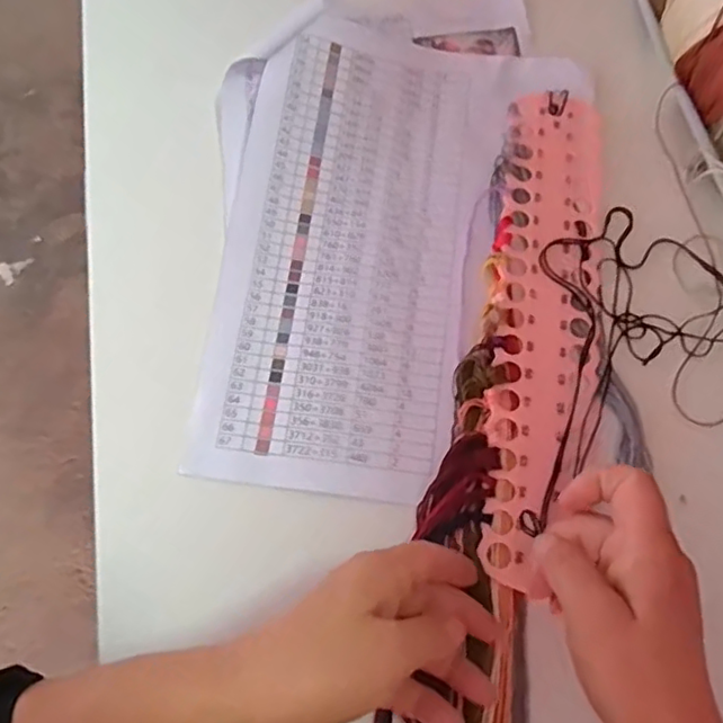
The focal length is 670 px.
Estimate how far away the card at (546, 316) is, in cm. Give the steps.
Edge pixels: (562, 94), (502, 585)
Physical size ~ 27.1 cm
Size in the image = sqrt((562 - 502)**2 + (585 - 94)**2) = 495 px
Distance = focal length * physical size / size in the image = 670 * 27.1 / 495 = 36.7 cm
